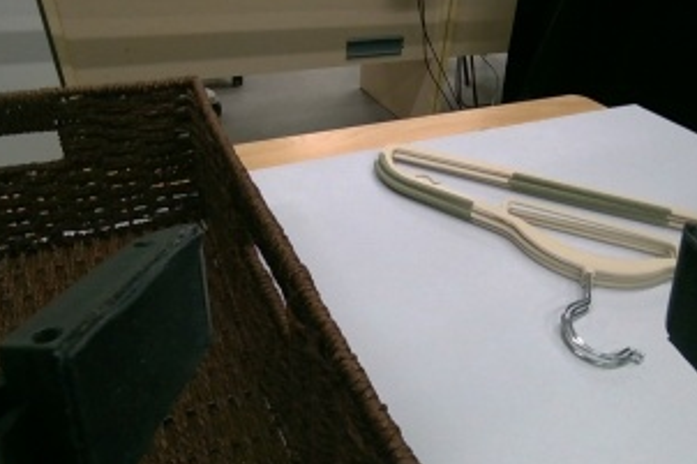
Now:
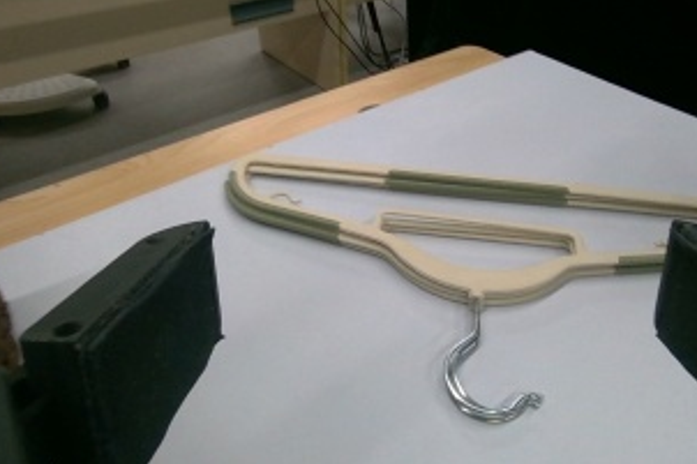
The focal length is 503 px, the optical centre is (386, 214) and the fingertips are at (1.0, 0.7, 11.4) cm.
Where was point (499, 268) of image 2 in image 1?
[609, 256]
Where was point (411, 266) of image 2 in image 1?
[533, 242]
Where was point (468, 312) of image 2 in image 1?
[579, 288]
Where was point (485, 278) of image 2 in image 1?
[597, 261]
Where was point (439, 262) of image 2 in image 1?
[557, 243]
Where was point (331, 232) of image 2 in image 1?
[465, 209]
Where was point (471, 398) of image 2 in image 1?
[583, 345]
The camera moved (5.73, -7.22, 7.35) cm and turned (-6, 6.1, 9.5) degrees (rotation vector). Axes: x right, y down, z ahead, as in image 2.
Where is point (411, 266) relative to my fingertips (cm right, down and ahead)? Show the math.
Match in image 1: (533, 242)
Lens distortion: small
Corrected for the turn = (533, 242) rotated by (6, -6.1, -9.5) degrees = (475, 170)
Disparity in y = 170 - 266 = -96 px
Pixels from centre = 170 - 214 = -44 px
Depth = (focal length * move down - pixels from centre * move ahead) / disparity = (503 * (-7.22) - (-44) * 7.35) / (-96) = (-3631.66 - (-323.4)) / (-96) = -3308.26 / (-96) = 34.5 cm
Right of the camera = (x - centre x) * depth / focal length = (411 - 386) * 34.5 / 503 = 1.7 cm
Down from the camera = (y - centre y) * depth / focal length = (266 - 214) * 34.5 / 503 = 3.6 cm
From the fingertips = (right, down, depth) - fingertips = (1.7, 3.6, 34.5) - (1.0, 0.7, 11.4) = (0.7, 2.9, 23.1) cm
Would closing now pinch that exact spot? no
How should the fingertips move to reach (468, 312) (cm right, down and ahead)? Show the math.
Match in image 1: (579, 288)
Lens distortion: small
Corrected for the turn = (579, 288) rotated by (6, -6.1, -9.5) degrees = (524, 206)
Disparity in y = 206 - 312 = -106 px
Pixels from centre = 206 - 214 = -8 px
Depth = (focal length * move down - pixels from centre * move ahead) / disparity = (503 * (-7.22) - (-8) * 7.35) / (-106) = (-3631.66 - (-58.8)) / (-106) = -3572.86 / (-106) = 33.7 cm
Right of the camera = (x - centre x) * depth / focal length = (468 - 386) * 33.7 / 503 = 5.5 cm
Down from the camera = (y - centre y) * depth / focal length = (312 - 214) * 33.7 / 503 = 6.6 cm
From the fingertips = (right, down, depth) - fingertips = (5.5, 6.6, 33.7) - (1.0, 0.7, 11.4) = (4.5, 5.9, 22.3) cm
Would closing now pinch that exact spot? no
